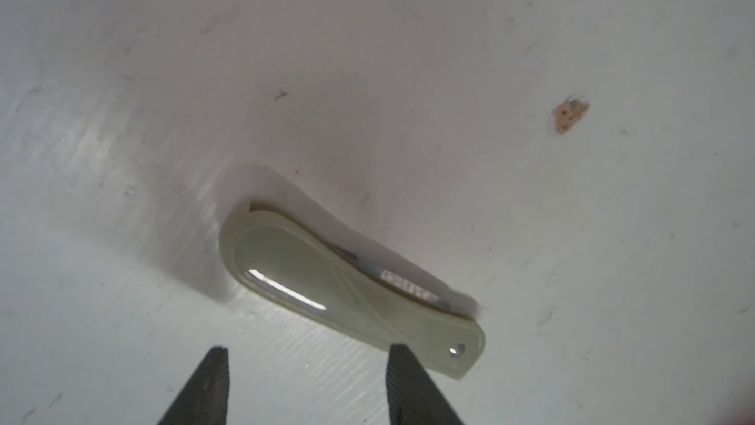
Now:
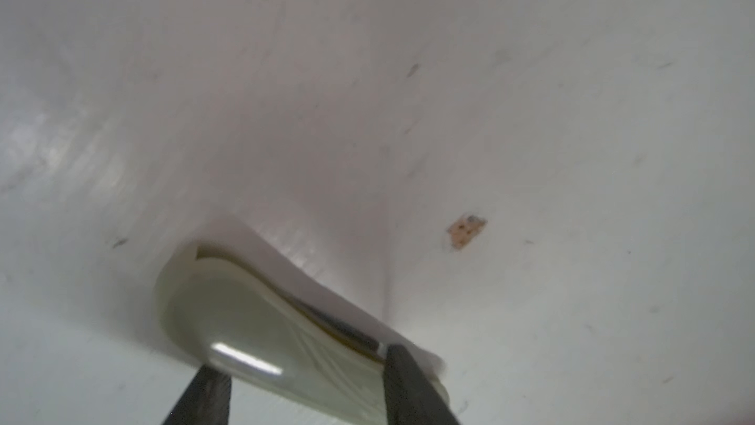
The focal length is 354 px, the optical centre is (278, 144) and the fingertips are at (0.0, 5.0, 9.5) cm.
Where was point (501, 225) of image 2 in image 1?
[601, 111]
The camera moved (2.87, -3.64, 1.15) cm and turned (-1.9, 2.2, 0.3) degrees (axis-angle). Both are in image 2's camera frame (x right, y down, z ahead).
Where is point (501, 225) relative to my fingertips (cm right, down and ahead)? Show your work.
Match in image 1: (601, 111)
Lens distortion: small
With the camera's turn undone = (601, 111) rotated by (1.9, -2.2, -0.3) degrees = (578, 99)
Disparity in y = 99 - 225 = -126 px
Pixels from centre = 99 - 144 = -45 px
Depth = (focal length · move down - pixels from centre · move ahead) / disparity = (354 · (-3.64) - (-45) · 1.15) / (-126) = (-1288.56 - (-51.75)) / (-126) = -1236.81 / (-126) = 9.8 cm
Right of the camera ≈ 6.1 cm
Down from the camera ≈ 2.1 cm
Offset = (right, down, depth) - fingertips = (6.1, 2.1, 9.8) - (0.0, 5.0, 9.5) = (6.1, -2.9, 0.3) cm
Between the fingers? no
